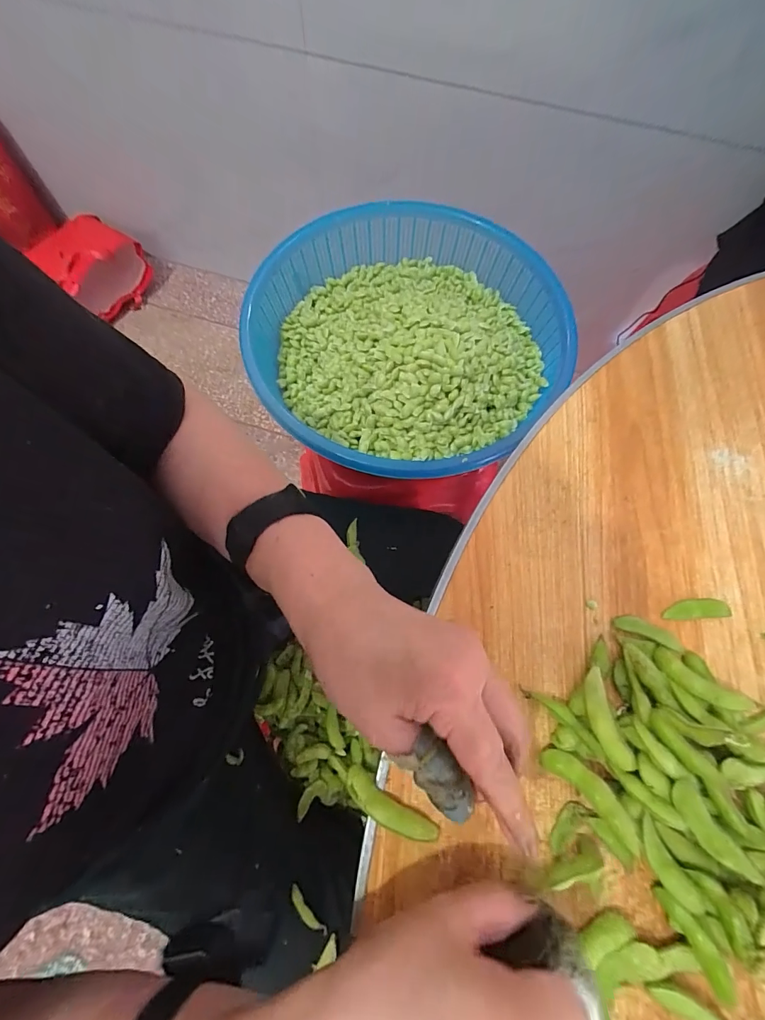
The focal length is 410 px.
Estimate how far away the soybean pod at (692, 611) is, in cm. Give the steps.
Edges: (661, 613), (730, 609)
True size ~ 4.7 cm
Size in pixels = sqrt((730 - 661)**2 + (613 - 609)**2) = 69 px
Depth = focal length * true size / size in pixels = 410 * 4.7 / 69 = 27.9 cm
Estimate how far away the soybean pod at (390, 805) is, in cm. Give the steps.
Edges: (347, 772), (436, 841)
True size ~ 6.4 cm
Size in pixels = sqrt((436 - 347)**2 + (841 - 772)**2) = 113 px
Depth = focal length * true size / size in pixels = 410 * 6.4 / 113 = 23.2 cm
